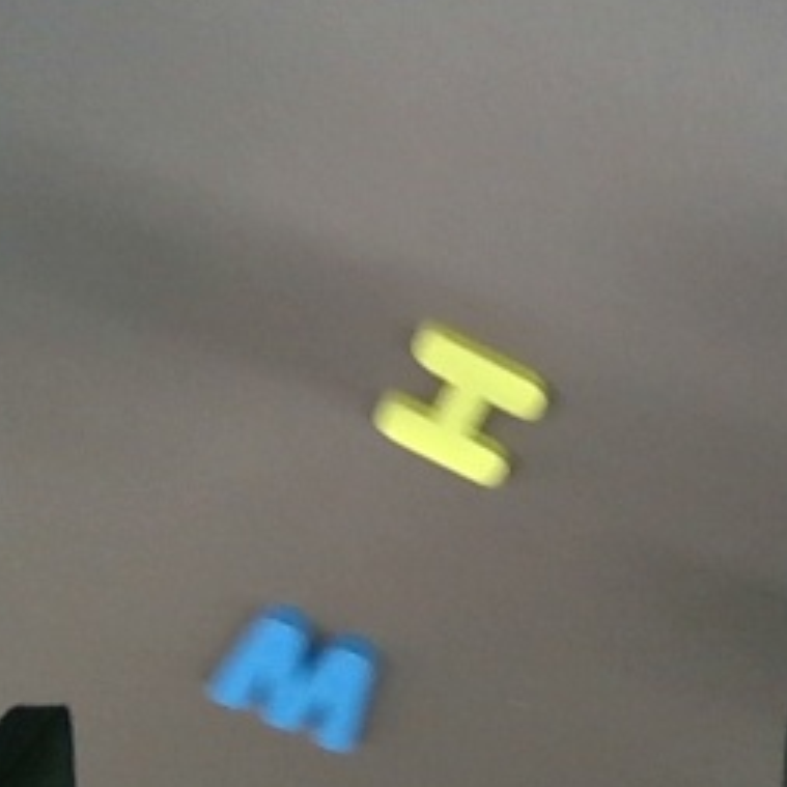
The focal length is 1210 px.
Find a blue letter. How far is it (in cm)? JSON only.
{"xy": [321, 695], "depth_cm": 31.7}
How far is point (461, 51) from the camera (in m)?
0.27
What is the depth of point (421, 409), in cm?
29.4
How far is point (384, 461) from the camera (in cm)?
30.4
